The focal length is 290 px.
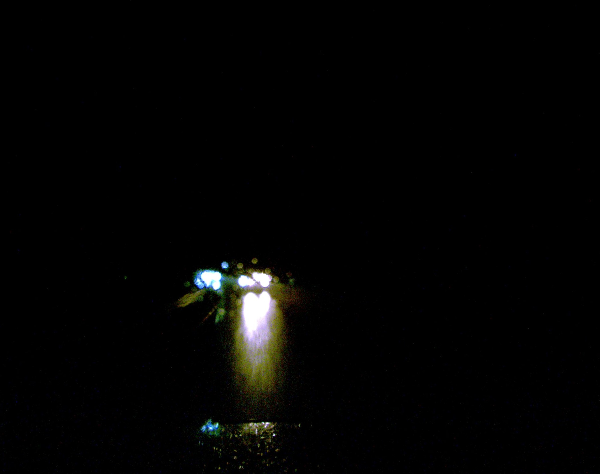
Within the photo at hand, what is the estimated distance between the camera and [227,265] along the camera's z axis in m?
62.7

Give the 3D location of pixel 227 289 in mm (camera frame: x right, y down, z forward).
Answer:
(-6303, 4567, 24558)

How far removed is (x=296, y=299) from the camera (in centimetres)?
1558

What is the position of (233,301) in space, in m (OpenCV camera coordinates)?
(-3.65, 3.52, 15.51)

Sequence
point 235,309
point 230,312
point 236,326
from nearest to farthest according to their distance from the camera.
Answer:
point 236,326, point 230,312, point 235,309

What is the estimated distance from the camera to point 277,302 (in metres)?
14.3

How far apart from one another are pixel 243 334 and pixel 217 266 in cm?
5943

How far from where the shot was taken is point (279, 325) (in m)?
8.50

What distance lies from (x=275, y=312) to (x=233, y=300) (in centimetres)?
545

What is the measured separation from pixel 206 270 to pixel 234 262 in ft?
71.5

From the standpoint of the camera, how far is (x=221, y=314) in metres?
10.9

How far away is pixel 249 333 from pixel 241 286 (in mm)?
21729

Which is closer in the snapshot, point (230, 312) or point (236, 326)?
point (236, 326)

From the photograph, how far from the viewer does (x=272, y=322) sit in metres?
8.91

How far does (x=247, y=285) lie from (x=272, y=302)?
27.9 ft

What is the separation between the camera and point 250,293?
71.8 ft

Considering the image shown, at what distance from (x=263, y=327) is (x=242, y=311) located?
3.46 meters

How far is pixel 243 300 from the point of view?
1608cm

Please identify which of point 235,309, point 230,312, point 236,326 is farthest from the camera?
point 235,309

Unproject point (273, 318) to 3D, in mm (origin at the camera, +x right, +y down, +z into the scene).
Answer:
(-885, 2799, 9798)

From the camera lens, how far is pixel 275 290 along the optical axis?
22.0 m
